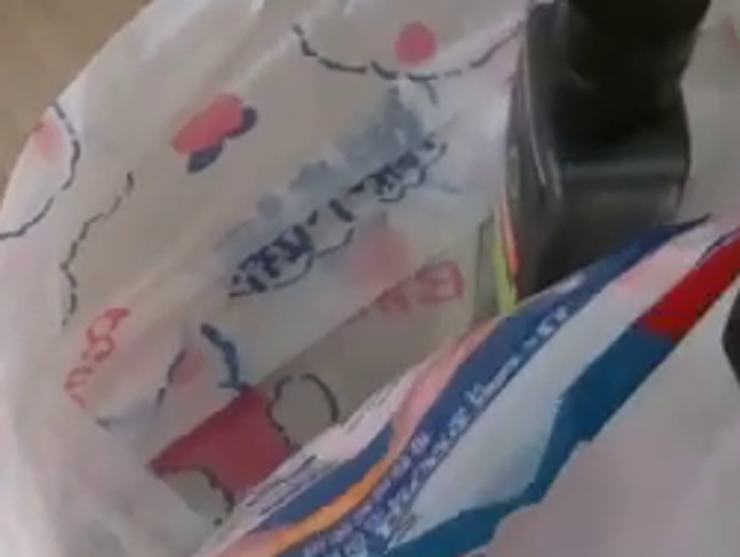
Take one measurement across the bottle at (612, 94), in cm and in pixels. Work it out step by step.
Physical size ≈ 3.9 cm
Endpoints: (516, 81), (681, 104)
Apparent size = √((681 − 516)² + (104 − 81)²) = 167 px
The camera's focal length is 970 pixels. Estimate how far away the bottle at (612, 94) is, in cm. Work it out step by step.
Depth = focal length × physical size ÷ apparent size = 970 × 3.9 ÷ 167 = 22.7 cm
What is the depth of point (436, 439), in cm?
14.2
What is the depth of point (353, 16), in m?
0.324
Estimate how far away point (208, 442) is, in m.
0.316
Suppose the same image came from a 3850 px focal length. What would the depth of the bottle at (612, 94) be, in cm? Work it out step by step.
Depth = focal length × physical size ÷ apparent size = 3850 × 3.9 ÷ 167 = 89.9 cm
